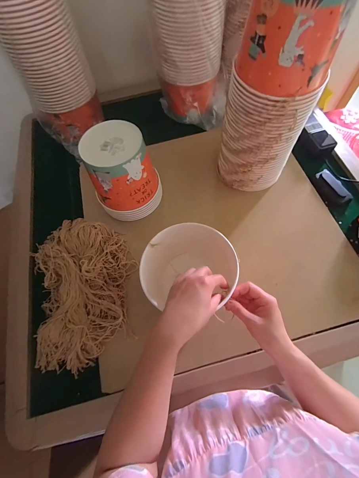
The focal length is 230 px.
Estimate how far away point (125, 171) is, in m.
0.456
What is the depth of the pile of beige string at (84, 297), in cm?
48.5
